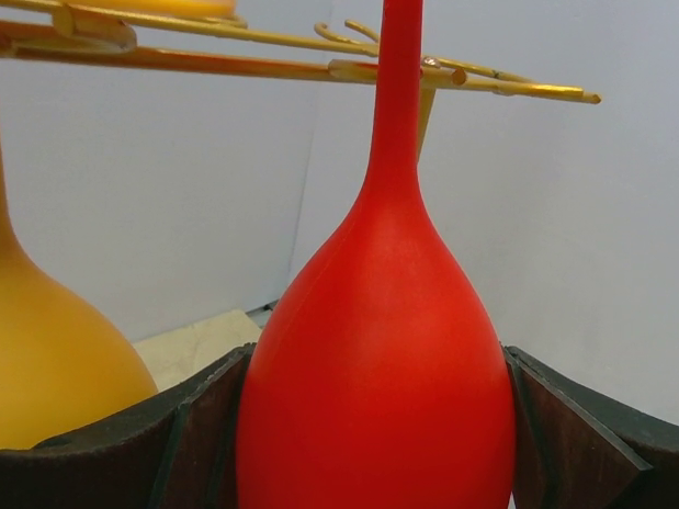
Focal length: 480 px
Query: Does the surface at [301, 429] or the surface at [500, 316] sit farther from the camera? Reply in plain English.
Result: The more distant is the surface at [500, 316].
Query: Which is the closer of the two, the surface at [607, 143] or the surface at [147, 234]? Reply in plain English.
Result: The surface at [607, 143].
Query: camera distance: the surface at [372, 437] less than the surface at [622, 150]? Write 1 for yes and 0 for no.
Result: 1
Query: What depth does the camera see the surface at [262, 419] at (cm)? Reply in plain English.
Result: It's roughly 9.9 cm from the lens.
